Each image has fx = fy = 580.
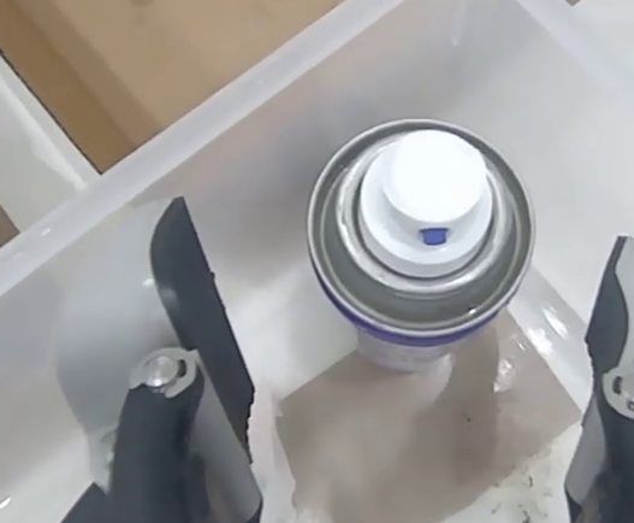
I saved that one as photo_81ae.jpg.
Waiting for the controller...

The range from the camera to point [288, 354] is 19.9 centimeters.
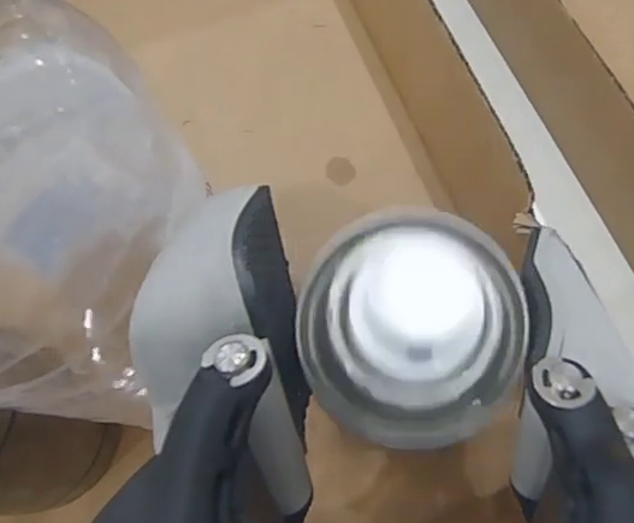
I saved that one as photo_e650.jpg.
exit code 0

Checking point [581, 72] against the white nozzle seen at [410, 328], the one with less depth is the white nozzle seen at [410, 328].
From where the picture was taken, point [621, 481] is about 7.2 centimeters away.
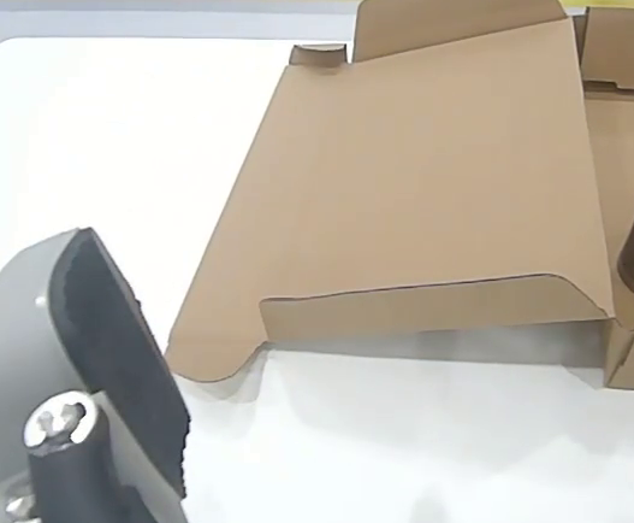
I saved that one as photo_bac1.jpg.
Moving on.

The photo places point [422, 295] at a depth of 28.9 centimeters.
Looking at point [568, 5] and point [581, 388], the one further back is point [568, 5].
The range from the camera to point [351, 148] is 45.3 centimeters.
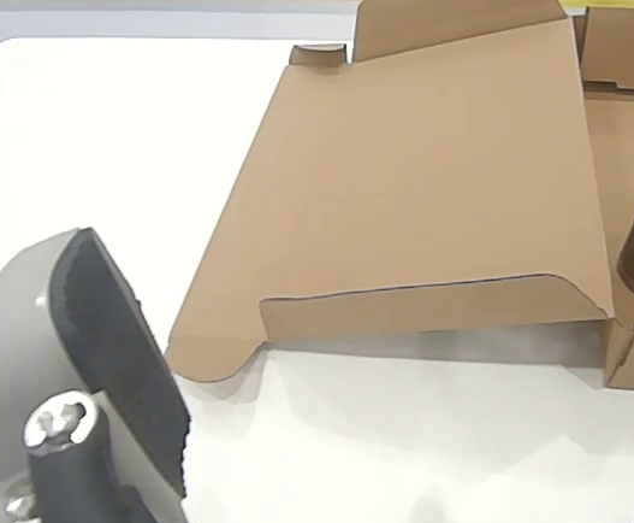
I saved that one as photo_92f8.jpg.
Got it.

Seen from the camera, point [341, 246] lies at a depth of 38.8 centimeters.
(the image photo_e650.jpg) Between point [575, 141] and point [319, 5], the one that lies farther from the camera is point [319, 5].
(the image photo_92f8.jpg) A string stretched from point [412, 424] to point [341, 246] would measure 12.4 centimeters.
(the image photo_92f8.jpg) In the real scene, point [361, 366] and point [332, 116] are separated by 22.9 centimeters, point to point.
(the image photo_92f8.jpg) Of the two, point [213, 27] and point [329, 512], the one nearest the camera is point [329, 512].
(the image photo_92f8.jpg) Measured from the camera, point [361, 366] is 35.9 centimeters away.
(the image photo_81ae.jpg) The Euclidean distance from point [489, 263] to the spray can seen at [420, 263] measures 1.4 centimeters.
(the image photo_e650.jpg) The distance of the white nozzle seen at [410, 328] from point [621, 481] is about 3.9 centimeters.
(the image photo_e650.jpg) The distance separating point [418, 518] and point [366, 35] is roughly 18.8 centimeters.
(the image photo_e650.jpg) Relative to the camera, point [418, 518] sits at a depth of 18.1 centimeters.
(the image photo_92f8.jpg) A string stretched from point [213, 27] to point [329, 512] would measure 224.8 centimeters.
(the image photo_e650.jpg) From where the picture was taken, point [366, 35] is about 24.2 centimeters away.
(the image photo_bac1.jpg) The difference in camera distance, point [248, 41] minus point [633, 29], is 15.8 centimeters.
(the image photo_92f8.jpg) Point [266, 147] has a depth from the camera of 48.6 centimeters.
